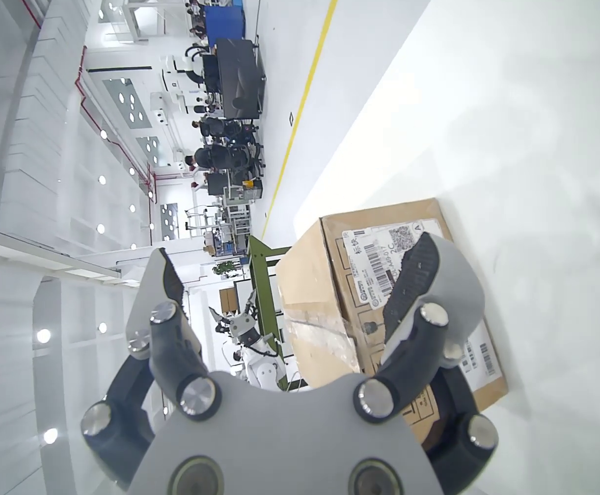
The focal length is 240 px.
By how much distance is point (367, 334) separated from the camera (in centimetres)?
20.7

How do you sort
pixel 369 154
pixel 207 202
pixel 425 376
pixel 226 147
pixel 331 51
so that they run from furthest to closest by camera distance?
pixel 207 202 → pixel 226 147 → pixel 331 51 → pixel 369 154 → pixel 425 376

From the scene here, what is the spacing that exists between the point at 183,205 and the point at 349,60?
6.34m

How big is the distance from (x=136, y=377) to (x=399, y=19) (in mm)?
1574

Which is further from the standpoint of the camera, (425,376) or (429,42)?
(429,42)

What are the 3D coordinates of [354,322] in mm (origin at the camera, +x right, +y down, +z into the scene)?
(47, 67, 210)

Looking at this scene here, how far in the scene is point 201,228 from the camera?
639.9 centimetres

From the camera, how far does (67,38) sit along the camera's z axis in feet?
12.82

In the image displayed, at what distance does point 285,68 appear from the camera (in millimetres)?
2530

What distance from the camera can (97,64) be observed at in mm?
4814

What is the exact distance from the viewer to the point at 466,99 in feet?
0.74

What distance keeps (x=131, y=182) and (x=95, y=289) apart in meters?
3.09

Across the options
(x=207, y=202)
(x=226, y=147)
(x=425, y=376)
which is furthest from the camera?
(x=207, y=202)

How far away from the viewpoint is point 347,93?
157.9 centimetres

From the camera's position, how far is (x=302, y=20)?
194.0 cm

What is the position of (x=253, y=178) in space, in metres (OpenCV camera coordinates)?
(-0.986, -1.400, 4.630)

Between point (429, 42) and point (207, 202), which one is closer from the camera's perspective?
point (429, 42)

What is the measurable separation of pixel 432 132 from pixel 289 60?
284.1 cm

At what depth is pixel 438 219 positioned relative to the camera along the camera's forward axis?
25.3 centimetres

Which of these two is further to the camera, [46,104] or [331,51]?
[46,104]

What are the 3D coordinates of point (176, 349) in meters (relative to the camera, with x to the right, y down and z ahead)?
(-0.038, 0.031, 0.070)

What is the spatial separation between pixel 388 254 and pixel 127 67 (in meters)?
7.63

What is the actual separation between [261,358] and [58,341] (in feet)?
18.22
